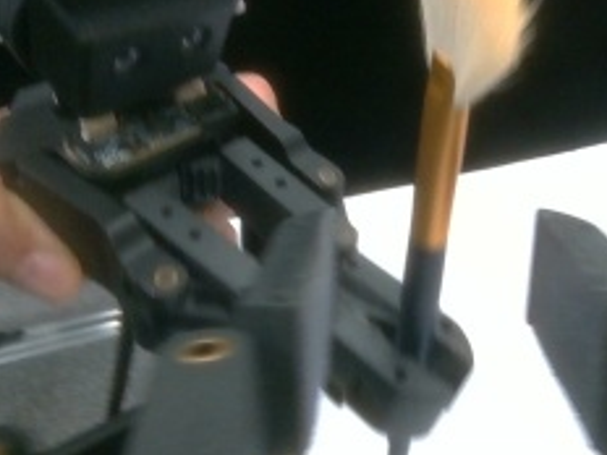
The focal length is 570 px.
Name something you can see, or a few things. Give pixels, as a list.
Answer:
- upright brush (430, 226)

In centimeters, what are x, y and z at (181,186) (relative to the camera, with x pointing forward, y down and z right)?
(16.7, -1.2, -3.4)

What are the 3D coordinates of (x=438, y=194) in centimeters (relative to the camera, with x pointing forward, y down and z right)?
(10.3, -0.6, 2.5)

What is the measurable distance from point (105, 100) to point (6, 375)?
1346 mm

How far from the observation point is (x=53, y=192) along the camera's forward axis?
0.142 m

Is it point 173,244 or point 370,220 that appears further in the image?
point 370,220

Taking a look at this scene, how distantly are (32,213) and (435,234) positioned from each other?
10.3cm

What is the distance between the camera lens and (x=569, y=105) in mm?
1108

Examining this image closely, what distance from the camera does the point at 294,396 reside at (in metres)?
0.074

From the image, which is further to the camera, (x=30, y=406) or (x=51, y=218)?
(x=30, y=406)

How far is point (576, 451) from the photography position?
277 mm

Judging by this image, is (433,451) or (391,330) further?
(433,451)

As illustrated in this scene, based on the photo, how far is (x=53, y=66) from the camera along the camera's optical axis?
14.2 cm

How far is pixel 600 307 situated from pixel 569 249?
12 millimetres

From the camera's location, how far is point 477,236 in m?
0.429

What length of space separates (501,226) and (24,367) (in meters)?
1.204

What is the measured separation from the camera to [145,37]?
0.136m

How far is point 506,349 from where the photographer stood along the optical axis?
0.337 m
